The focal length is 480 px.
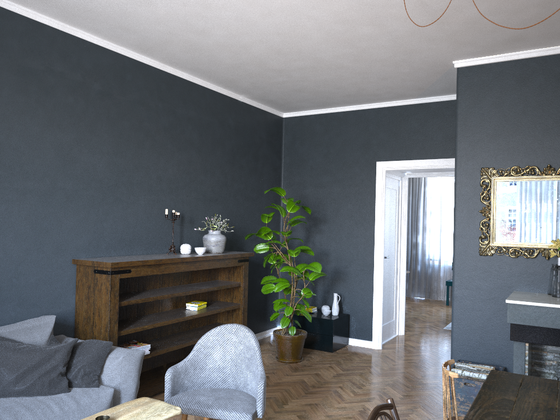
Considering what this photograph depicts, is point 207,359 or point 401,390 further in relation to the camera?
point 401,390

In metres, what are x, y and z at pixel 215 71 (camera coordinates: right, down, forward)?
(-0.64, -1.46, 4.85)

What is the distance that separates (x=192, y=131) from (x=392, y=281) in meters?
3.32

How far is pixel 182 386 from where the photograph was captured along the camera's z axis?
3092 mm

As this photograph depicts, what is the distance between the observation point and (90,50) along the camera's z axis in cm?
399

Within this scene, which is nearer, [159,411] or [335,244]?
[159,411]

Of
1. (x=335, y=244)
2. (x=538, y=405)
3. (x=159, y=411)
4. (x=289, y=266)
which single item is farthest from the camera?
(x=335, y=244)

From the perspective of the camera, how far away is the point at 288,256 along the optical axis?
5.47 m

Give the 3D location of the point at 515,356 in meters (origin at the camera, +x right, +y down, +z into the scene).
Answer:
(1.75, 1.03, 3.61)

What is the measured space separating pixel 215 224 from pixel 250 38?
218 cm

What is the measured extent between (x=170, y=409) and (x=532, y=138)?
3.53m

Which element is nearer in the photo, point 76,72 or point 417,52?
point 76,72

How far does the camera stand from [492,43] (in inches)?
155

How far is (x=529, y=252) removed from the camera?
405 centimetres

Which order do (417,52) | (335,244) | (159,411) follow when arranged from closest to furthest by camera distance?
(159,411) < (417,52) < (335,244)

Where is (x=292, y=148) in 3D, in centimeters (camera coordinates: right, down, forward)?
(17, -94, 658)

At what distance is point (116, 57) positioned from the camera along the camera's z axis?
4212 mm

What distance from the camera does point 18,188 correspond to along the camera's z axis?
3.49 meters

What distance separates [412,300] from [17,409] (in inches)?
325

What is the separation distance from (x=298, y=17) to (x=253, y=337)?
2.29m

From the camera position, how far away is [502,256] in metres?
4.17

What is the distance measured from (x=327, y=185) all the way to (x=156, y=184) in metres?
2.44

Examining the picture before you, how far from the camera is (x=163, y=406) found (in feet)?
8.13
